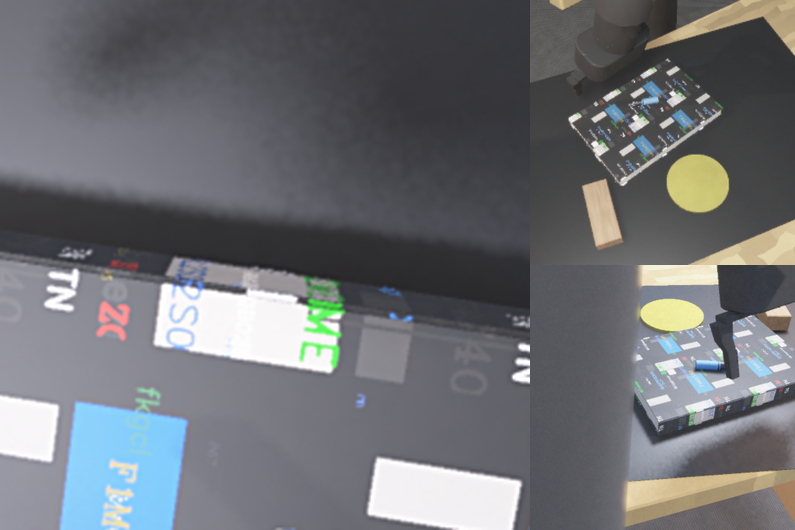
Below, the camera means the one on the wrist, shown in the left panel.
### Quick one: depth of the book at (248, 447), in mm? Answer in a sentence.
In camera coordinates, the book at (248, 447) has a depth of 182 mm.

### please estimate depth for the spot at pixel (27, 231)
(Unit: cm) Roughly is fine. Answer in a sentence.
The camera sees the spot at pixel (27, 231) at a depth of 20 cm.

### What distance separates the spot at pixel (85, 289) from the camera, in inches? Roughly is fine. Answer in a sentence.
The spot at pixel (85, 289) is at a depth of 7 in.

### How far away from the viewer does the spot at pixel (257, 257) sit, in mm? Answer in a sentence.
Seen from the camera, the spot at pixel (257, 257) lies at a depth of 196 mm.

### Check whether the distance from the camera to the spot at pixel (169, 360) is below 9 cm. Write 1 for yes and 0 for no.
0

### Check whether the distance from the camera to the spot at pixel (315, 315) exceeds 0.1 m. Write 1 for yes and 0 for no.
1

